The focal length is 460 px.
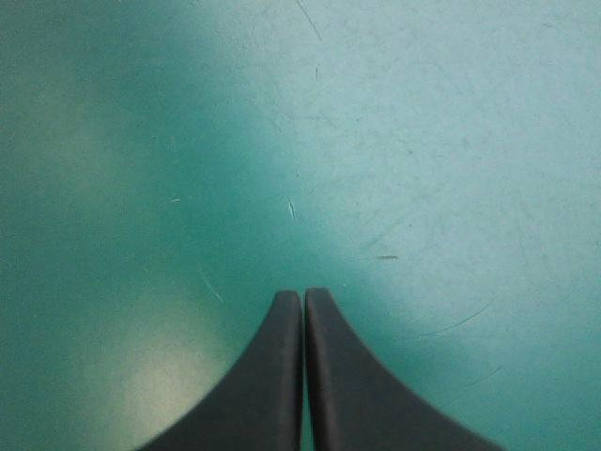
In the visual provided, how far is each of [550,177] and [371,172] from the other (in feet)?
0.263

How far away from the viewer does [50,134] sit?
0.245 m

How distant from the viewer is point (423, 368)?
0.204 meters

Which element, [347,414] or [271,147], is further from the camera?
[271,147]

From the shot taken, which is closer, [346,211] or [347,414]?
[347,414]

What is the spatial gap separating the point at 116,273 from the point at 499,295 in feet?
0.583

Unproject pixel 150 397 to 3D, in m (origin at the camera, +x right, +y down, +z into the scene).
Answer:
(-0.067, 0.090, 0.214)

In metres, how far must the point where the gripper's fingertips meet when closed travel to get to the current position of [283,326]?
0.025

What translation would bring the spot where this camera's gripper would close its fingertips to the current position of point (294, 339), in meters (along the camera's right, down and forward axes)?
(-0.002, -0.005, -0.029)

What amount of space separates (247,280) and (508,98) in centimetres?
15.0

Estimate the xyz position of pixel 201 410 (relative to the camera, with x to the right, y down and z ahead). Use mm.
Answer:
(-14, 31, 69)

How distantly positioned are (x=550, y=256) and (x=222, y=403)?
0.184m

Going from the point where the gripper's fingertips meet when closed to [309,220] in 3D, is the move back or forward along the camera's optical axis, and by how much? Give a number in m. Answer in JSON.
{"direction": "forward", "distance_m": 0.101}

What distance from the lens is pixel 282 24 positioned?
23.9 cm

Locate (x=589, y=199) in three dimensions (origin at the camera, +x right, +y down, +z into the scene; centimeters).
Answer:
(13.0, -0.1, 20.9)

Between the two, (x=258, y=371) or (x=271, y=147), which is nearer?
(x=258, y=371)

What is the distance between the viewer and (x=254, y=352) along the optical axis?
0.087 m

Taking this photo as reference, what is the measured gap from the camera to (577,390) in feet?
0.644

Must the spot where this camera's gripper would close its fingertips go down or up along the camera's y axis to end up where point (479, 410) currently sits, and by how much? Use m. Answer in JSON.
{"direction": "down", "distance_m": 0.057}

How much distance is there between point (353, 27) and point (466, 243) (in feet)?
0.392

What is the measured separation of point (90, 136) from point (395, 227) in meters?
0.161

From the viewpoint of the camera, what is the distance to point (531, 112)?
0.717 feet

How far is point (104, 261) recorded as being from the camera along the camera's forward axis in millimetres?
229

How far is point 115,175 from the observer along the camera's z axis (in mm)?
236

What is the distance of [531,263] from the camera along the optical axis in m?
0.207
